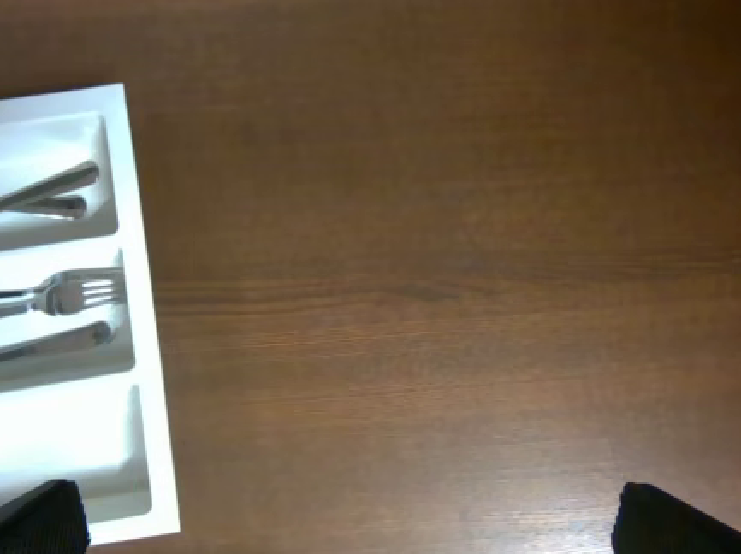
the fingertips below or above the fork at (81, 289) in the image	below
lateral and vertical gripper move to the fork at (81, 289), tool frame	21.3 cm left, 10.1 cm down
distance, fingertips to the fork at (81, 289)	40.9 cm
